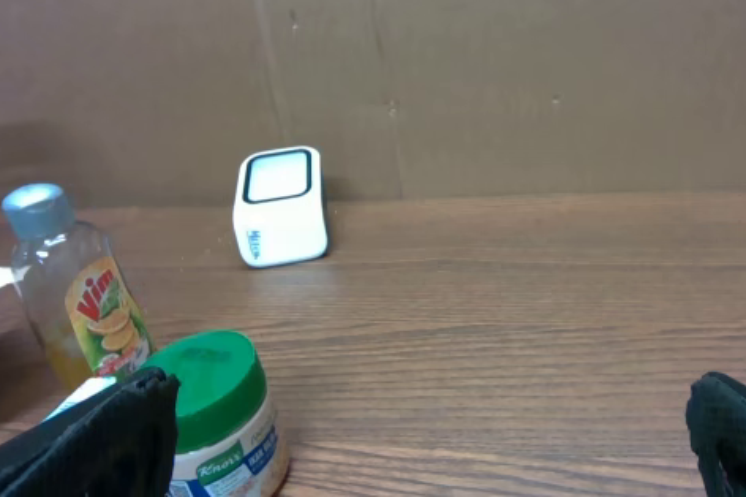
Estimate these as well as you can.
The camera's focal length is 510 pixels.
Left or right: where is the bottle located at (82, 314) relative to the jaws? left
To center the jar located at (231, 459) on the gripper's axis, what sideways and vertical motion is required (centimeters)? left by 10.9; down by 15.1
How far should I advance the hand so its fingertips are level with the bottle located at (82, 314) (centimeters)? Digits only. 19.4
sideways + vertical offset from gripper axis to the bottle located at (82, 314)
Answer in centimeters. left by 23.3; down by 12.4
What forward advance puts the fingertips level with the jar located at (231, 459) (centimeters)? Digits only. 10.9
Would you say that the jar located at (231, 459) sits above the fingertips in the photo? no
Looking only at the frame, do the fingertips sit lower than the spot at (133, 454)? no
